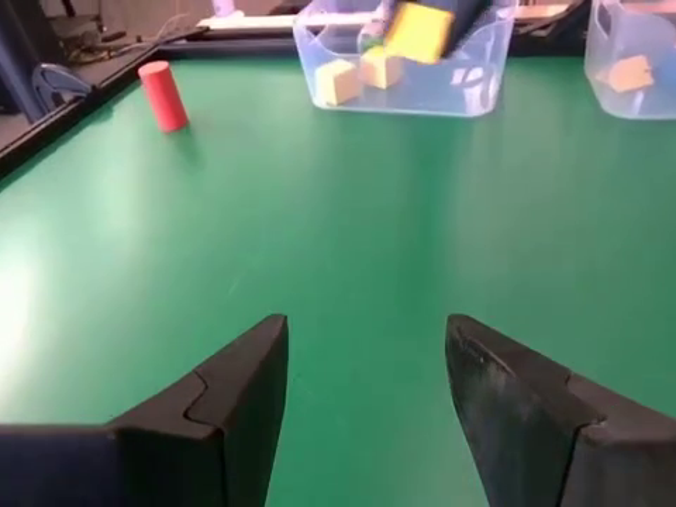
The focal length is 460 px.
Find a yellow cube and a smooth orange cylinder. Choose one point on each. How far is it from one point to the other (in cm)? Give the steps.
Yellow cube: pixel (380, 65), depth: about 40.0 cm
Smooth orange cylinder: pixel (155, 75), depth: about 43.1 cm
Gap in the image plane: about 21.1 cm
Depth gap = 43.1 - 40.0 = 3.1 cm
Total distance = sqrt(gap in the image plane^2 + depth gap^2) = sqrt(21.1^2 + 3.1^2) = 21.3 cm
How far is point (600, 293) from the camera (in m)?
0.249
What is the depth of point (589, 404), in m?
0.064
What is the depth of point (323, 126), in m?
0.431
